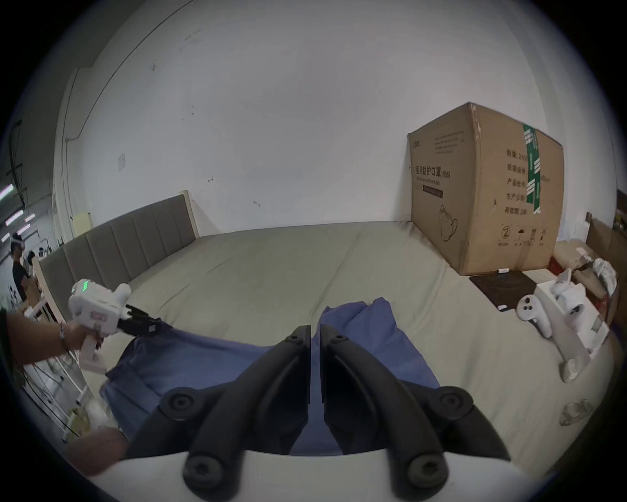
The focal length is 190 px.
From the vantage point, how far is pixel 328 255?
67.3 cm

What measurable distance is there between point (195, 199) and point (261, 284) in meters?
1.084

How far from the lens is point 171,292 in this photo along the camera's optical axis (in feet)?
1.772

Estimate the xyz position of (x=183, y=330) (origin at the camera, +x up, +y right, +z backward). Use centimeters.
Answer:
(-20.2, -33.2, -37.1)

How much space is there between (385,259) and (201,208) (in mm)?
1285

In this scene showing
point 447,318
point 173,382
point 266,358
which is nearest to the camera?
point 266,358

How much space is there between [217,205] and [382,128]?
1.152 m

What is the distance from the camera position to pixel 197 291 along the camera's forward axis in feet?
1.762

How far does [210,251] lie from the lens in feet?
2.977

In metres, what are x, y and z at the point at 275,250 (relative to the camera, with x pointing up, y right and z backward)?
(0.005, -0.165, -0.789)

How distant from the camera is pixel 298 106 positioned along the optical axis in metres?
0.830

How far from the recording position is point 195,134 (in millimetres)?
969

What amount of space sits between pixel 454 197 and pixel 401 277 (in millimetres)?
319

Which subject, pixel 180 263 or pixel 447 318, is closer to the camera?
pixel 447 318

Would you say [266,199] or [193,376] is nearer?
[193,376]

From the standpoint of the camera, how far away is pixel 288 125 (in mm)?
887

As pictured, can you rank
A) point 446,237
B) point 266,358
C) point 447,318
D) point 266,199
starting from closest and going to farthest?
point 266,358
point 447,318
point 446,237
point 266,199

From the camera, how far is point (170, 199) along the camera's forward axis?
39.45 inches

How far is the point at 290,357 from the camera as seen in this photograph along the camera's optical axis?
7.6cm

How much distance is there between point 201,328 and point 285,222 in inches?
33.40

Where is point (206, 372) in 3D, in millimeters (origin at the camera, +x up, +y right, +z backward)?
(-222, -196, -255)

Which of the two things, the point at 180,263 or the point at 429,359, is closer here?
the point at 429,359

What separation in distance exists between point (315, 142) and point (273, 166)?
28.0 cm
